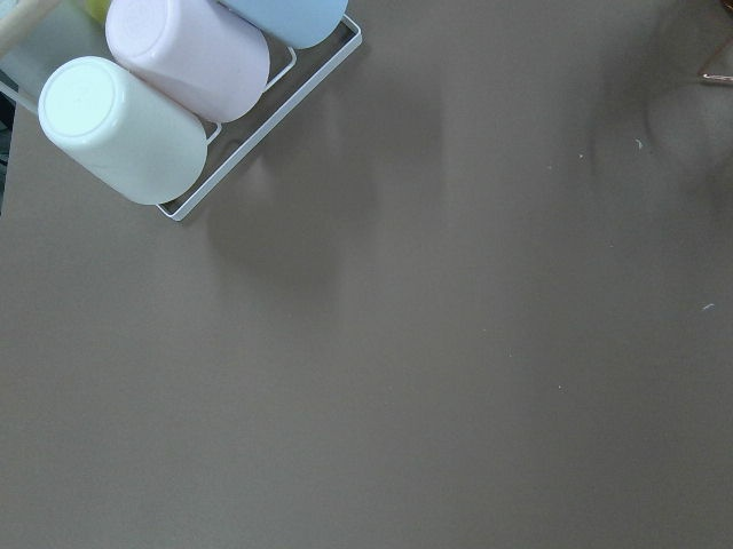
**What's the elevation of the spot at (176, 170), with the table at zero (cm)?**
about 9.9 cm

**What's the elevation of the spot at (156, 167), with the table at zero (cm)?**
about 11.2 cm

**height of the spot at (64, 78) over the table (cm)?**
about 15.5 cm

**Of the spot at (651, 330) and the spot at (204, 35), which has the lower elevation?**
the spot at (651, 330)

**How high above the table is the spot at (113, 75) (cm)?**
about 15.6 cm

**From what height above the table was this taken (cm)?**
about 42.1 cm

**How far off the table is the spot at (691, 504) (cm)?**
about 0.0 cm

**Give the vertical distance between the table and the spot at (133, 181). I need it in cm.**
about 11.2 cm

